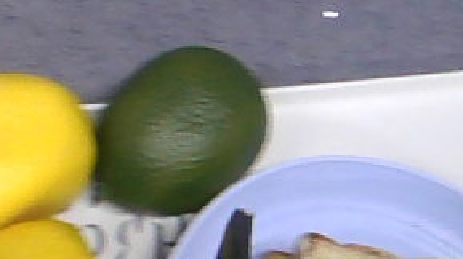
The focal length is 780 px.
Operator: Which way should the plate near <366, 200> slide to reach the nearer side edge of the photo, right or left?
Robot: right
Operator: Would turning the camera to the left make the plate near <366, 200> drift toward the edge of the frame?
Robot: yes
